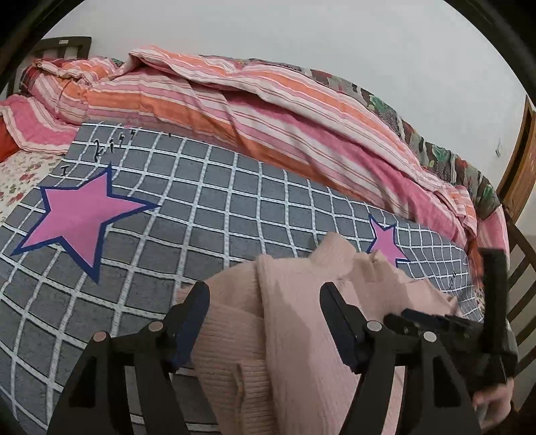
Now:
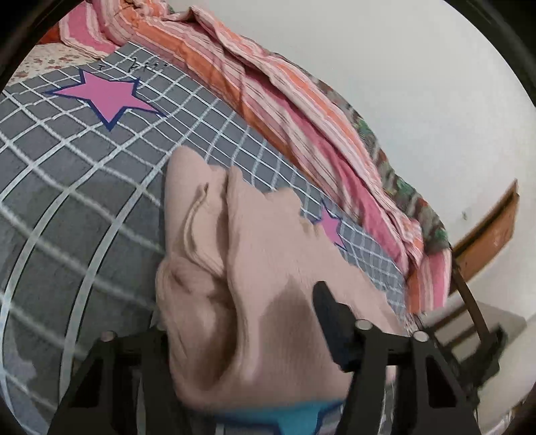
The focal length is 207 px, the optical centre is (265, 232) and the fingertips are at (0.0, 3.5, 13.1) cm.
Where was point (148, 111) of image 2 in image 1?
[134, 212]
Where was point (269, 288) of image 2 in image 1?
out of view
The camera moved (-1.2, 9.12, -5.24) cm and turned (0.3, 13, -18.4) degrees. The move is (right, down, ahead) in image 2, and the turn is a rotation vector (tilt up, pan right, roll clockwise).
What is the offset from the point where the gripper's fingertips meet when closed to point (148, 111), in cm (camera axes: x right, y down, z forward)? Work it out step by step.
In image 1: (134, 212)
Lens distortion: too large to triangulate
Depth by eye ~ 20.9 cm
Right of the camera ~ -15.6 cm
Down from the camera ~ -16.3 cm
Offset = (right, down, depth) - fingertips = (-15.6, -16.3, 20.9) - (0.0, 3.5, 13.1) = (-15.6, -19.8, 7.8) cm
Would closing now pinch that exact spot? no
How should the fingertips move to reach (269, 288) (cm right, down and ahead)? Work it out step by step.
In image 1: out of view, so can't triangulate
Depth by eye ~ 11.3 cm
Right of the camera = (x - centre x) * depth / focal length = (269 - 265) * 11.3 / 207 = 0.2 cm
Down from the camera = (y - centre y) * depth / focal length = (288 - 232) * 11.3 / 207 = 3.1 cm
Offset = (right, down, depth) - fingertips = (0.2, 3.1, 11.3) - (0.0, 3.5, 13.1) = (0.2, -0.4, -1.8) cm
Would closing now pinch that exact spot? yes
